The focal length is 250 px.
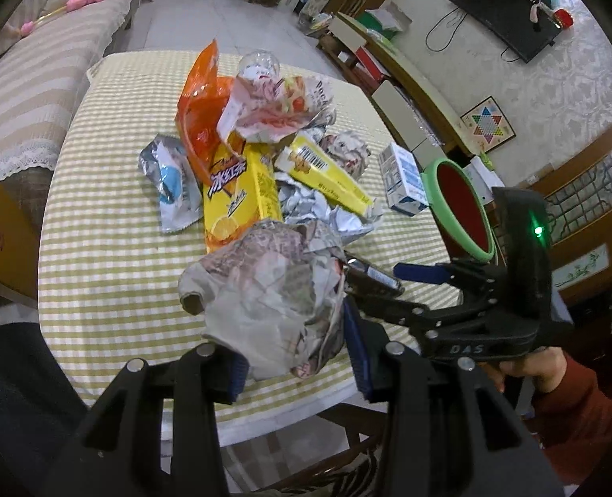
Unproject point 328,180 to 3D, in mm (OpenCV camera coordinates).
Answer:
(21, -65, 227)

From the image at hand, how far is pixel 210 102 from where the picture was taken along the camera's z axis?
147mm

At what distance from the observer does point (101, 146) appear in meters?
0.18

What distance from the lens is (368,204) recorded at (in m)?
0.24

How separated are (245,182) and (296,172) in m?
0.06

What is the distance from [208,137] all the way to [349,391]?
0.898 feet

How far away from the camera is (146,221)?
0.604ft

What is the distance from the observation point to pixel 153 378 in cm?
6.3

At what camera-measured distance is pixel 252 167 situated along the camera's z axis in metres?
0.18

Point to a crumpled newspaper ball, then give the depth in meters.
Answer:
[262, 293], 0.081 meters

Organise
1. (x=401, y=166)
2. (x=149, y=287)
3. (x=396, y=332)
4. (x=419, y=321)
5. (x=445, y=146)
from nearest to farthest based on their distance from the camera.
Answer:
(x=419, y=321), (x=149, y=287), (x=396, y=332), (x=401, y=166), (x=445, y=146)

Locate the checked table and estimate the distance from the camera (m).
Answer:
[103,250], 0.156 m

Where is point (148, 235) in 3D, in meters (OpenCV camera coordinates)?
(-0.137, -0.011, 0.182)

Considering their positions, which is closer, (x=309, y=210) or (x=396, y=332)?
(x=309, y=210)

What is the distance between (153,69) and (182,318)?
361mm

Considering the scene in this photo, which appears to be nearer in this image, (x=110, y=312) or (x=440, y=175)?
(x=110, y=312)

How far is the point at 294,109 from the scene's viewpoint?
203 millimetres

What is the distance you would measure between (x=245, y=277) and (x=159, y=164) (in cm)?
14.7

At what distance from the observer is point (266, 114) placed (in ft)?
0.57
